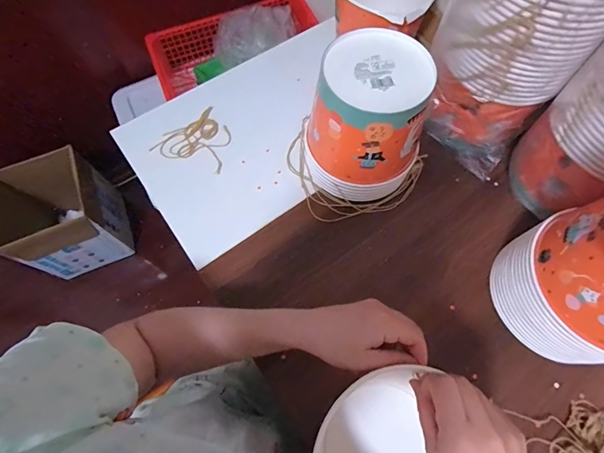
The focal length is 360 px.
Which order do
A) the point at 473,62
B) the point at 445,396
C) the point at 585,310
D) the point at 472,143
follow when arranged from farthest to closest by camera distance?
the point at 472,143
the point at 473,62
the point at 585,310
the point at 445,396

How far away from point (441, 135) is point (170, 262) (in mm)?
1130

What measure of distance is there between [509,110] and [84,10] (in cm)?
90.2

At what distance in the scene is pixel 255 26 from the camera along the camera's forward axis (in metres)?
0.924

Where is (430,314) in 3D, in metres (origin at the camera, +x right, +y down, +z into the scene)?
(0.168, 0.113, 0.474)

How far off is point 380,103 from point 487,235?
26.1cm

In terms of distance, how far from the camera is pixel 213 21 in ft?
3.234

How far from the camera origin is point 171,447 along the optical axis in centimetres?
26.7

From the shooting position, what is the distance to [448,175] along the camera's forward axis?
55.1 cm

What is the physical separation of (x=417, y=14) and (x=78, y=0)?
732mm

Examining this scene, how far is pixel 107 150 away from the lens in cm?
122.8

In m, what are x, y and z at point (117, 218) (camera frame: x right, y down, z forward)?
(-0.587, -0.028, 1.171)

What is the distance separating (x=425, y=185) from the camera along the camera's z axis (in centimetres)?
54.2

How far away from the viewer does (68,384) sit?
28.1 cm

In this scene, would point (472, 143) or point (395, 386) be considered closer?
point (395, 386)

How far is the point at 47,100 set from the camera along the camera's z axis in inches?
37.48

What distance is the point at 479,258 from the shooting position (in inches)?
19.60

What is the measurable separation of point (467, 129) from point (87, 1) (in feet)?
2.790

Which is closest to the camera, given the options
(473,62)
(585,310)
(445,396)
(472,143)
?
(445,396)

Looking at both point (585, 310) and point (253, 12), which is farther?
point (253, 12)

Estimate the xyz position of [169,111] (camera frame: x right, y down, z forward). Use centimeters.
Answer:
(-21.1, -18.4, 57.2)

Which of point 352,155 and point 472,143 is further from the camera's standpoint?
point 472,143

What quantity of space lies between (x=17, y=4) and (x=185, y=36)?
0.398 m
